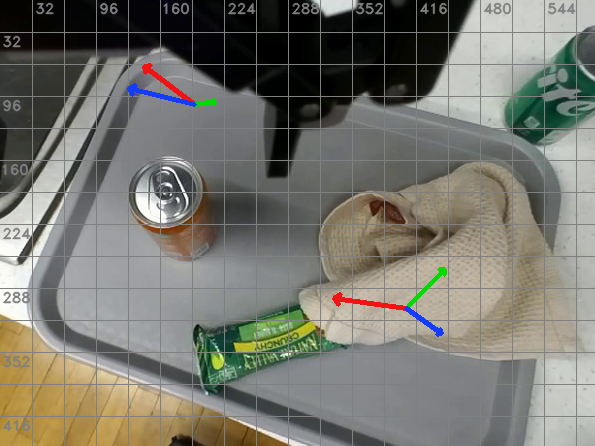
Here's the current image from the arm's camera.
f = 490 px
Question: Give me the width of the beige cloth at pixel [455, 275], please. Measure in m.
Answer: ~0.186 m.

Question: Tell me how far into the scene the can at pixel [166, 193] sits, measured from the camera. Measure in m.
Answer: ~0.342 m.

